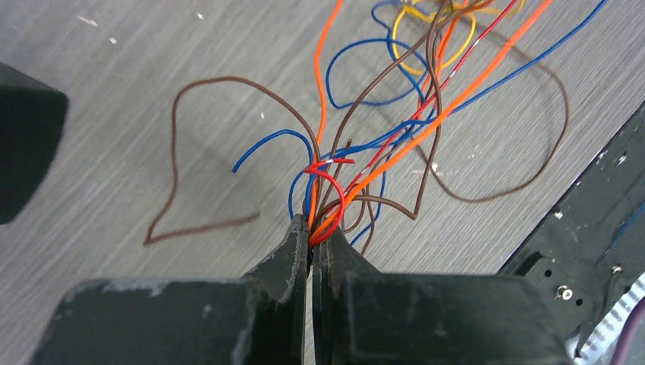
Estimate the distance from the camera to the spot at [216, 249]. 22.9cm
Estimate the distance from the camera to the spot at [513, 39]. 23.5cm
Estimate the distance from the camera to the spot at [314, 99]. 22.6cm
Estimate the distance from the camera to the spot at [287, 163]. 22.9cm
Estimate the distance from the camera to the spot at [523, 44]. 24.1cm
Estimate the distance from the camera to the spot at [597, 70]. 25.1cm
What's the straight distance from the spot at [384, 128] over to the spot at [597, 70]? 17.6cm
Please tell me the depth of the spot at [384, 128] as seen from the camera. 23.5cm
